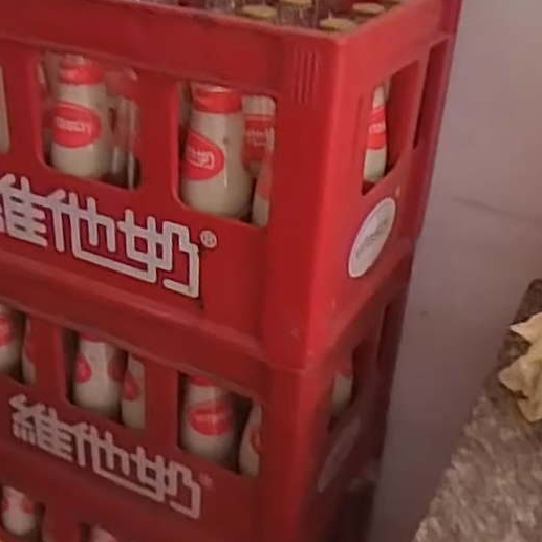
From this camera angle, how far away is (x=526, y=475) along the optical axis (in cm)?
53.4

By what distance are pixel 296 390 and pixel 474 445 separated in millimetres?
140

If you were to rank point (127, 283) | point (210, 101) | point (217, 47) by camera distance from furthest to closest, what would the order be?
point (127, 283), point (210, 101), point (217, 47)

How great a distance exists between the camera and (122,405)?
0.759m

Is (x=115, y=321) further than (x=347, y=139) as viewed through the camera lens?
Yes

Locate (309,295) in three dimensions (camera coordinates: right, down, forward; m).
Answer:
(0.028, 0.018, 0.582)

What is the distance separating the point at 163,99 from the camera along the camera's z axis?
594 mm

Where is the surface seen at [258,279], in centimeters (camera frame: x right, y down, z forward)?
(-1.0, 0.7, 60.0)

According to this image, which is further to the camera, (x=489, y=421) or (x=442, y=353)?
(x=442, y=353)

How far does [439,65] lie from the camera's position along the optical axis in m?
0.702

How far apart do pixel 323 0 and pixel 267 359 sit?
0.336 meters

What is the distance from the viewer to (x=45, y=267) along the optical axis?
703mm

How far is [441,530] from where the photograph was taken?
486 mm

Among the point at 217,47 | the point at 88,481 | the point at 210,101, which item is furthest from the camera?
the point at 88,481

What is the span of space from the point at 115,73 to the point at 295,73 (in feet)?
0.555

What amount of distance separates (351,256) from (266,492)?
0.225m

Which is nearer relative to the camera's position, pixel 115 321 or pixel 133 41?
pixel 133 41

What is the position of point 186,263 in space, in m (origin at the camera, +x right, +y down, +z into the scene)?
(-0.068, -0.006, 0.630)

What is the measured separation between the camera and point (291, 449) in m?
0.659

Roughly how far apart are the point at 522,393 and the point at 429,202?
0.900 ft

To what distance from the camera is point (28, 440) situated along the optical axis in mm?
825

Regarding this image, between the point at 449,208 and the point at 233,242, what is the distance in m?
0.307

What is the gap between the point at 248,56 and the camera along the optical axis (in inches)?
20.61
